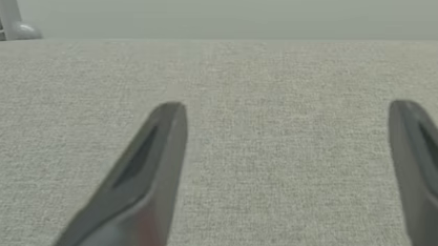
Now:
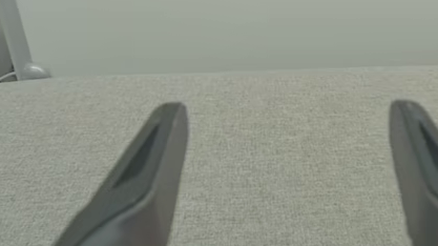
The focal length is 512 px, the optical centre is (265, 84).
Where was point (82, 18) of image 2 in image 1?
out of view
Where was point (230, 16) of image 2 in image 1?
out of view
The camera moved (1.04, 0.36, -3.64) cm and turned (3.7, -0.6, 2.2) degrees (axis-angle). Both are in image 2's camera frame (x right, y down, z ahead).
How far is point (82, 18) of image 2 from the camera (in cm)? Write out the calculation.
Match in image 1: out of view, so can't triangulate
Depth ≈ 70.7 cm
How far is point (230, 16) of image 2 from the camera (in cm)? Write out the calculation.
Match in image 1: out of view, so can't triangulate
Depth ≈ 70.1 cm
